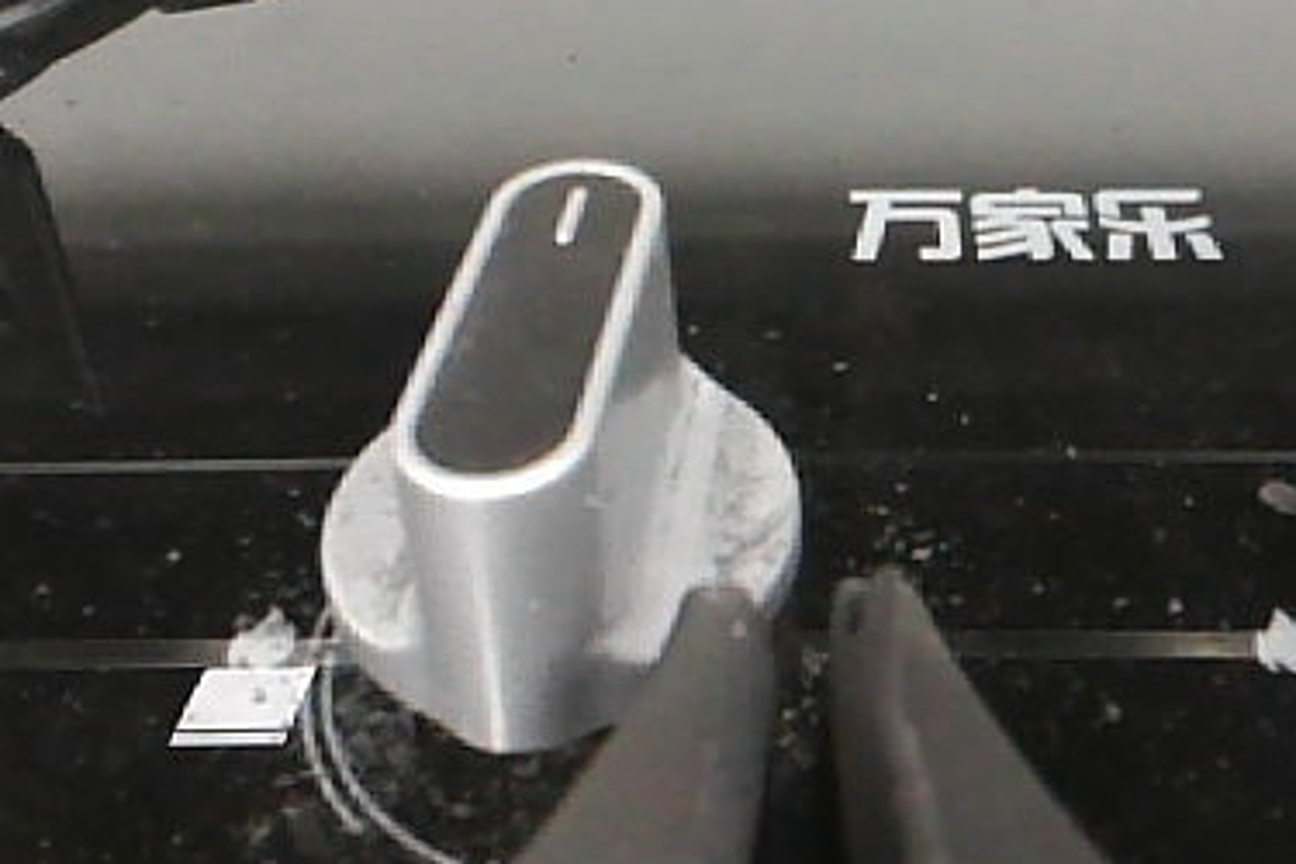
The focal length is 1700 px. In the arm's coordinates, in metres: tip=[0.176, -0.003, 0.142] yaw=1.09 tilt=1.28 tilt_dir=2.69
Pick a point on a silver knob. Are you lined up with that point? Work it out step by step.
Silver knob: at (544, 454)
Spot straight below the gripper: (798, 709)
Gap right in the picture ≈ -0.018 m
Gap up in the picture ≈ 0.018 m
Picture right, in the arm's axes = (cos(yaw), sin(yaw)) = (cos(1.09), sin(1.09)) = (0.462, 0.887)
Picture up, in the arm's axes = (-sin(yaw), cos(yaw)) = (-0.887, 0.462)
Move = gap right · picture right + gap up · picture up = -0.018 · (0.462, 0.887) + 0.018 · (-0.887, 0.462) = (-0.024, -0.008) m
Goal = tip + move = (0.176, -0.003) + (-0.024, -0.008) = (0.152, -0.011) m
Distance to move = √((-0.024)² + (-0.008)²) = 0.025 m
Lined up (within 0.02 m)? 0.025 ≥ 0.02, so no
